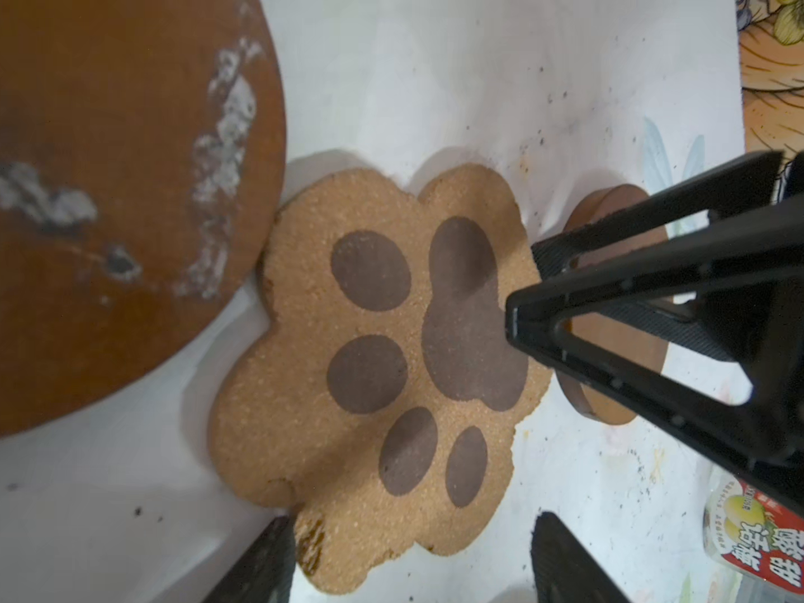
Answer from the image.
Operator: My fingers need to get to the scratched disc @ x=89, y=124. Left or right, up or down, forward or back, by how much each?
(A) right by 5.3 cm, down by 8.7 cm and forward by 0.9 cm (B) left by 5.3 cm, down by 8.7 cm and forward by 0.9 cm (C) right by 5.3 cm, up by 8.7 cm and forward by 0.9 cm (D) left by 5.3 cm, up by 8.7 cm and forward by 0.9 cm
Robot: (D)
Operator: Compute the distance along the gripper's forward axis from the finger tips to the paw-shaped coaster @ x=372, y=406.
(A) 1.1 cm (B) 0.5 cm (C) 2.3 cm (D) 4.9 cm
Robot: (C)
Operator: The paw-shaped coaster @ x=372, y=406 - up or down from the tool axis in the wrist image?
(A) down (B) up
Robot: (B)
Operator: Looking at the gripper, is the paw-shaped coaster @ x=372, y=406 off to its left or its right?
(A) left (B) right
Robot: (A)
